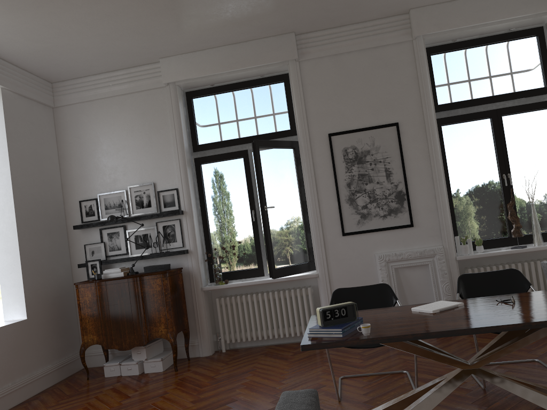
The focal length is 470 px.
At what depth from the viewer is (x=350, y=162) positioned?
602cm

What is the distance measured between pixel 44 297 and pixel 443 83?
577 cm

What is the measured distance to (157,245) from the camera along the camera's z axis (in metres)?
6.27

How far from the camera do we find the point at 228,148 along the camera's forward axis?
6547 millimetres

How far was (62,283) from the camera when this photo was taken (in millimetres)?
6330

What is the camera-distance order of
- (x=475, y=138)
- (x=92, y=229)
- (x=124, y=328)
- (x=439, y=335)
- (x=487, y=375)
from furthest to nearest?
1. (x=92, y=229)
2. (x=475, y=138)
3. (x=124, y=328)
4. (x=487, y=375)
5. (x=439, y=335)

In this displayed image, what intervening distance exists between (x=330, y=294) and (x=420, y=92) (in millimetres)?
2776

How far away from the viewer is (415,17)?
19.0 ft

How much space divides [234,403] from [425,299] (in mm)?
2810

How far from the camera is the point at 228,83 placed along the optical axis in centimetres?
657

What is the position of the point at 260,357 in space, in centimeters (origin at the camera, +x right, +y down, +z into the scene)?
(-16, 175, 582)

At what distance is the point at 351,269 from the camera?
600 cm

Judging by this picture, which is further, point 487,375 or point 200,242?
point 200,242

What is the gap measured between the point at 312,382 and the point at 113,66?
475 cm

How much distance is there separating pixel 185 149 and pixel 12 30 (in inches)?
92.4

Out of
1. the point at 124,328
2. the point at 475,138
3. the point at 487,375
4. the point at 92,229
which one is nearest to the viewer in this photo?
the point at 487,375

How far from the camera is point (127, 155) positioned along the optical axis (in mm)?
6484

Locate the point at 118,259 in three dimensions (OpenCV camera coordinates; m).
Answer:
(-2.06, 0.58, 6.29)

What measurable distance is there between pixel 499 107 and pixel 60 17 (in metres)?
5.25

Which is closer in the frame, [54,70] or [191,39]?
[191,39]

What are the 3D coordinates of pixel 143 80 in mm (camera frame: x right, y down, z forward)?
(-1754, -1822, 6414)

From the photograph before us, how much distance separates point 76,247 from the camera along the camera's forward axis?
6570mm

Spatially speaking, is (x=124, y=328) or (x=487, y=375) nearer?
(x=487, y=375)
